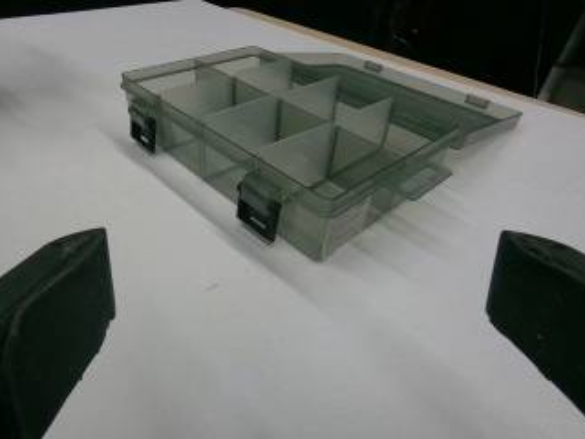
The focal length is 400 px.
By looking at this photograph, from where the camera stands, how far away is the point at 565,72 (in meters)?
1.341

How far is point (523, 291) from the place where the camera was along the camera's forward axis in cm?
7.9

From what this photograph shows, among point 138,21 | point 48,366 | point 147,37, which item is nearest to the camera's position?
point 48,366

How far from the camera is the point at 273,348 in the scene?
0.165 metres

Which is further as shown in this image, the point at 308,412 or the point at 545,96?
the point at 545,96

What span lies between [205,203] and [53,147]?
0.412 feet

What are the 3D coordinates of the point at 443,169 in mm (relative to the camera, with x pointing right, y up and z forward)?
(83, 28, 225)

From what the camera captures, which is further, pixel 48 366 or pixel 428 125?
pixel 428 125

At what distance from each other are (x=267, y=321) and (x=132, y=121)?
179mm

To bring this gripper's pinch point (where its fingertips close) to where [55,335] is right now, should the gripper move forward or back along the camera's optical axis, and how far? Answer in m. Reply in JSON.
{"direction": "back", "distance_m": 0.050}

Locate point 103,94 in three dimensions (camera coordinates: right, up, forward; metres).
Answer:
(-0.167, 0.111, 0.339)

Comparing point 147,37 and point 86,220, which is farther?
point 147,37

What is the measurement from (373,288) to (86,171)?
19.1 cm

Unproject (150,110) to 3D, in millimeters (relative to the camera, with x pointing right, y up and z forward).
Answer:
(-93, 72, 255)

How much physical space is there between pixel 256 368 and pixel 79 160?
19.1cm

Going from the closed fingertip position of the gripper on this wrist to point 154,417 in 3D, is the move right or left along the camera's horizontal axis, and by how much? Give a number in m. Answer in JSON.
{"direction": "left", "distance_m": 0.050}

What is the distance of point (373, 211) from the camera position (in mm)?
226

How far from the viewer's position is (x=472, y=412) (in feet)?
0.504

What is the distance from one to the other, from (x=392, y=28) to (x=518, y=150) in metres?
1.574

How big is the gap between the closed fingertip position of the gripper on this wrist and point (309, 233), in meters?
0.087

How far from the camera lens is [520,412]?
0.156 m

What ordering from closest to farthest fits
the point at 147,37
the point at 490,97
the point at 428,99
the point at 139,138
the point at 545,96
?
the point at 139,138
the point at 428,99
the point at 490,97
the point at 147,37
the point at 545,96

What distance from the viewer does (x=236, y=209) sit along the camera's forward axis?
23.2 centimetres

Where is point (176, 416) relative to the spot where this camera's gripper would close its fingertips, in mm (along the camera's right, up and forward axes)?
(-43, -62, 26)

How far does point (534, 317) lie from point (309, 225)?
126 mm

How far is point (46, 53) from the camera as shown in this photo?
401 millimetres

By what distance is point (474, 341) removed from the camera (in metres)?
0.179
